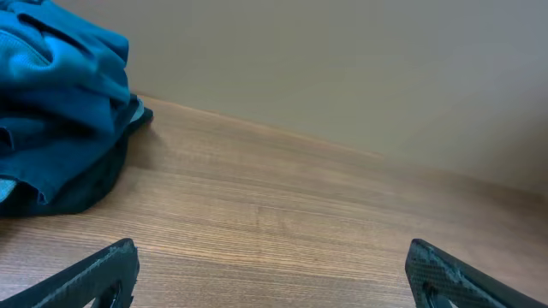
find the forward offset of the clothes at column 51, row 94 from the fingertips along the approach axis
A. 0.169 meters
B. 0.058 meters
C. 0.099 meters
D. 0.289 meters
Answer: A
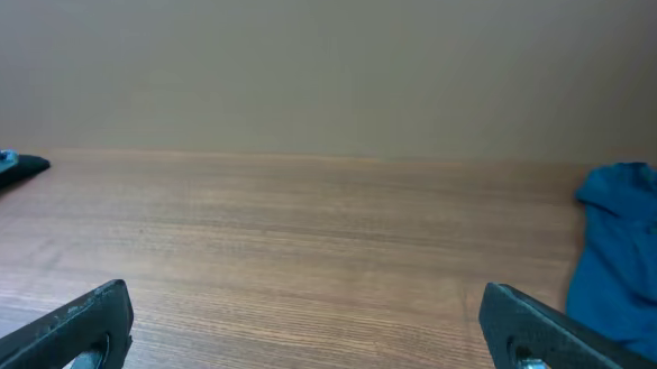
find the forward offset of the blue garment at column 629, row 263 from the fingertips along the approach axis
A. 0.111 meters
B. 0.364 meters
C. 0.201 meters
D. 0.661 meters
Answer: C
